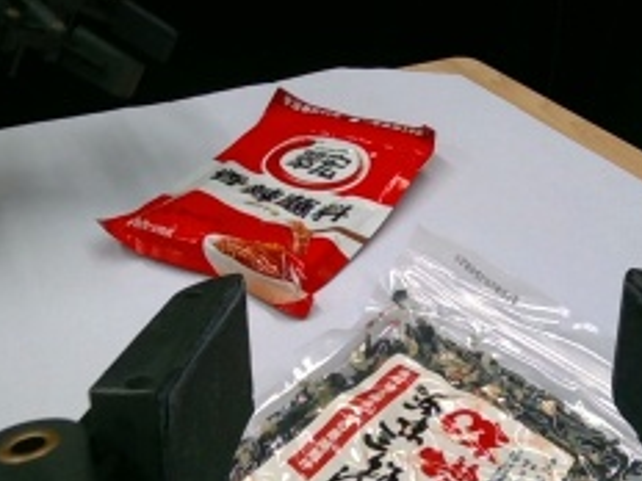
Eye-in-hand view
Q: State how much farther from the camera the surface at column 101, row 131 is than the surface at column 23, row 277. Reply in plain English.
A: The depth of the surface at column 101, row 131 minus the depth of the surface at column 23, row 277 comes out to 0.148m.
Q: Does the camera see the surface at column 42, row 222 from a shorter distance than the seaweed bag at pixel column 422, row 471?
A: nope
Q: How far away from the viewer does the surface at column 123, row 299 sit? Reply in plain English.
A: The scene depth at the surface at column 123, row 299 is 0.364m.
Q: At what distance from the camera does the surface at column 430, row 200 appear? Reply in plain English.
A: The surface at column 430, row 200 sits 0.441m from the camera.
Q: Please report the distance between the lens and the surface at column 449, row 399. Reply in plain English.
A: Seen from the camera, the surface at column 449, row 399 lies at a depth of 0.276m.
